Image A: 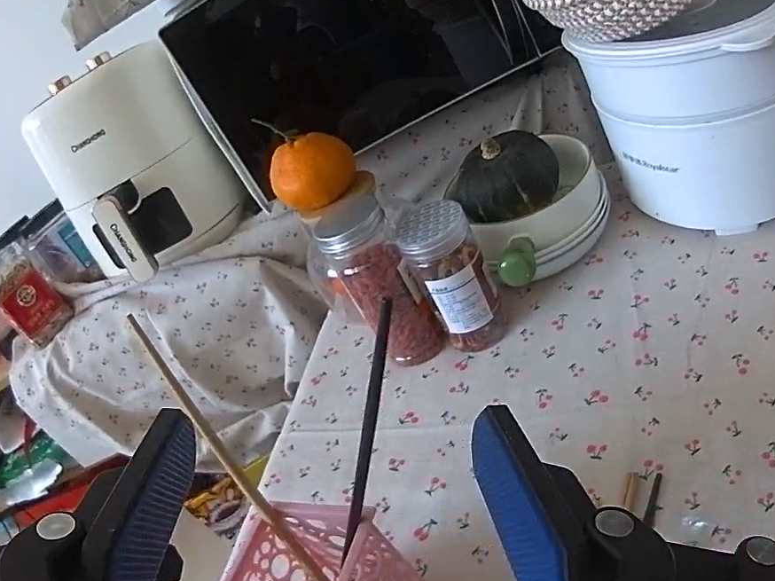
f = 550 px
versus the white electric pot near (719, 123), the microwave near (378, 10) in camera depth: farther
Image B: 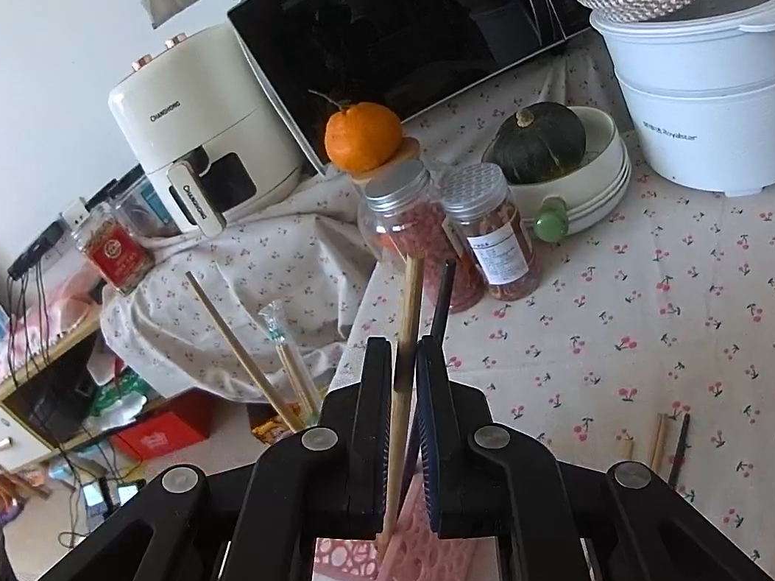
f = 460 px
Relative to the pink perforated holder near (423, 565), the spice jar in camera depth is farther.
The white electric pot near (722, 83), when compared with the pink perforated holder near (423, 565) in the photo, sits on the right.
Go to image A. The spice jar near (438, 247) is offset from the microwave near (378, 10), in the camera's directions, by 29 millimeters to the right, 269 millimeters down and 146 millimeters back.
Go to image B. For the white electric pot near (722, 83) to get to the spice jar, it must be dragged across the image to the left.
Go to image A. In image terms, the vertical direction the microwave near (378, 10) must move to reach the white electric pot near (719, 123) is down.
